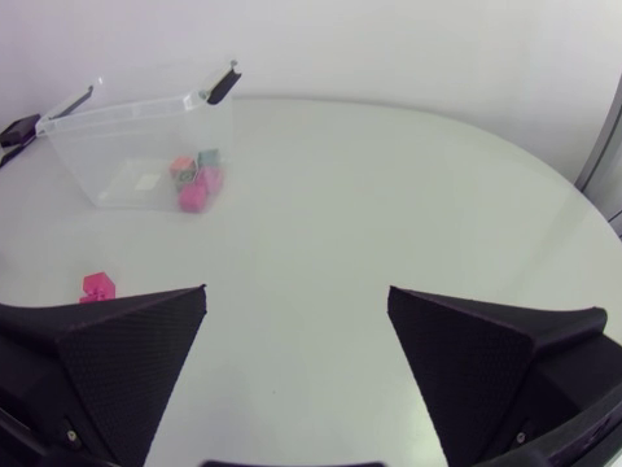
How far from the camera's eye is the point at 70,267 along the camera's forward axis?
1.039 feet

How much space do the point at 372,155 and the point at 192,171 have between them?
0.300 meters

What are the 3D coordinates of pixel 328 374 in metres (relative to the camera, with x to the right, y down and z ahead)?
(0.017, 0.132, 0.254)

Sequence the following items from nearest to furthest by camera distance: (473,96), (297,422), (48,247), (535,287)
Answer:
(297,422) → (535,287) → (48,247) → (473,96)

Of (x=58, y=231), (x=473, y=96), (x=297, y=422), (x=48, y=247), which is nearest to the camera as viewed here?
(x=297, y=422)

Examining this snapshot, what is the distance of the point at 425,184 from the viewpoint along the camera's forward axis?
17.17 inches

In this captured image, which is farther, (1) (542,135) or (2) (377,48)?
(1) (542,135)

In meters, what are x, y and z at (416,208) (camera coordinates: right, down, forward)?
(0.151, -0.035, 0.401)

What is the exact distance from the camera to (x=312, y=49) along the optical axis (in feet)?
1.842

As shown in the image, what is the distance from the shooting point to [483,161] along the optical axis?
49.1cm

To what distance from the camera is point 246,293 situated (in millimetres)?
311

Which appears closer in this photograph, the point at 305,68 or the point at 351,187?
the point at 351,187

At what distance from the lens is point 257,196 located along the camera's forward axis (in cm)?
41.3

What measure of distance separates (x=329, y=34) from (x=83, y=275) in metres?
0.640

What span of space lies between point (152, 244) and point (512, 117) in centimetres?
83.3

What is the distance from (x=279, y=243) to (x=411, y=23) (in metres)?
0.532

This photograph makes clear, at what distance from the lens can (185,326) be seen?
8.5 centimetres

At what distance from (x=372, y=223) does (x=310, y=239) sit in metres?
0.085

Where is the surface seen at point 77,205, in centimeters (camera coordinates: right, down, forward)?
(-41.6, -4.4, 40.3)

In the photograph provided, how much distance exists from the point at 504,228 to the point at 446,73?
39.7cm

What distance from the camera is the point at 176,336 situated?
0.260 feet

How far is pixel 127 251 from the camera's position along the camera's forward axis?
0.343m

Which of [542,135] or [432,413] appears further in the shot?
[542,135]
